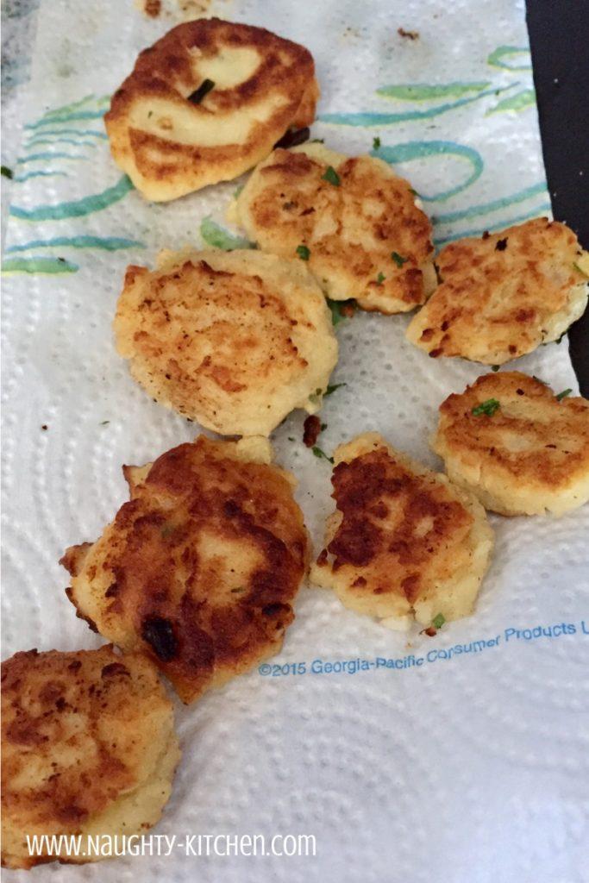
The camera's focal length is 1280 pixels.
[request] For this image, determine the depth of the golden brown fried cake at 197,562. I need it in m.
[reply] Estimated at 0.341m.
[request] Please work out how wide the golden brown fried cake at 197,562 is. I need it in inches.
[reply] That'd be about 2.6in.
